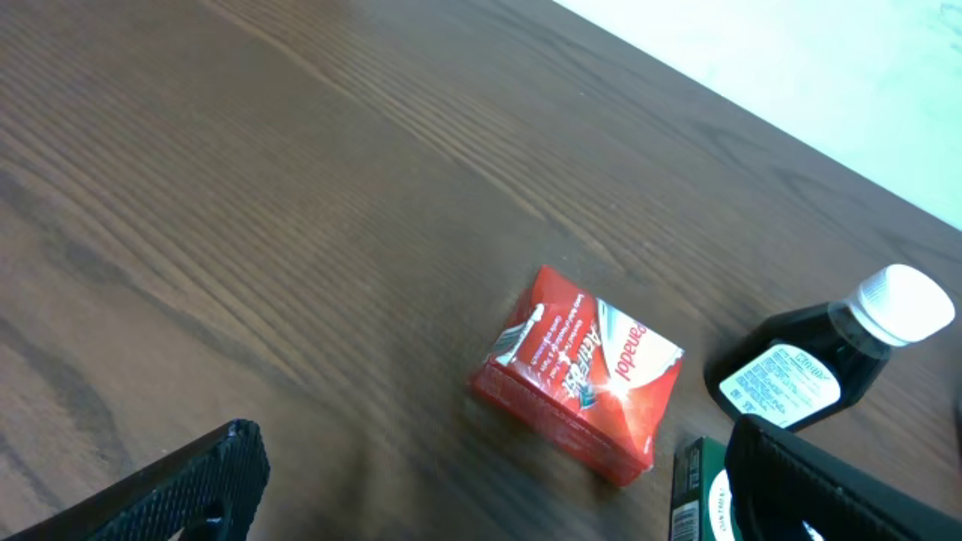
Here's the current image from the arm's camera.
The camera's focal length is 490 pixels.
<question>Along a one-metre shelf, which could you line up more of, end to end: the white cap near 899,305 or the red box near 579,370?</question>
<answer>the white cap</answer>
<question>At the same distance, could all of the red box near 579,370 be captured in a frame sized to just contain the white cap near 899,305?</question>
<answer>no</answer>
